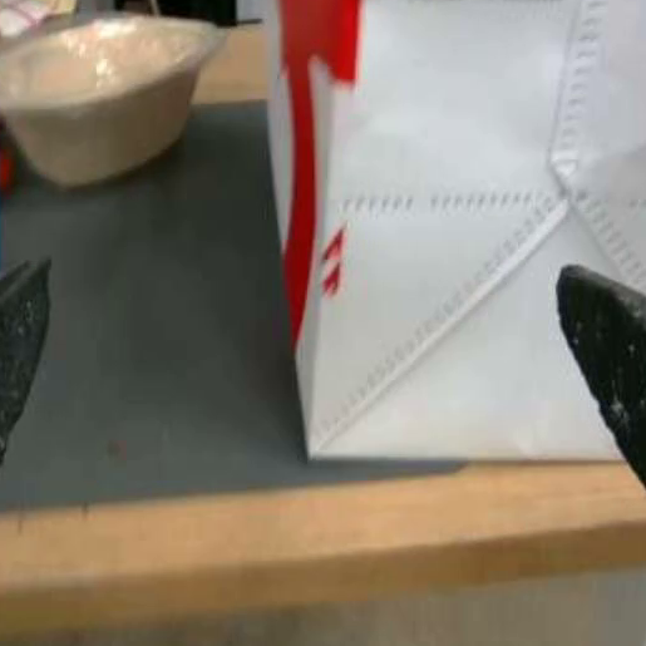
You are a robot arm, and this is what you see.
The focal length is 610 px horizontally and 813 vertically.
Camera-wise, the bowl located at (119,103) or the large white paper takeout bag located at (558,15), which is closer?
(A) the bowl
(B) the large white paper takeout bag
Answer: B
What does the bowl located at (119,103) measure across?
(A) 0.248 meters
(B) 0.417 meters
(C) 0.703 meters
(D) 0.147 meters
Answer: D
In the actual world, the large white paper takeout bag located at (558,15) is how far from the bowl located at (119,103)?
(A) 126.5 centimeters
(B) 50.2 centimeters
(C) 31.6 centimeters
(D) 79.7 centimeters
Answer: C
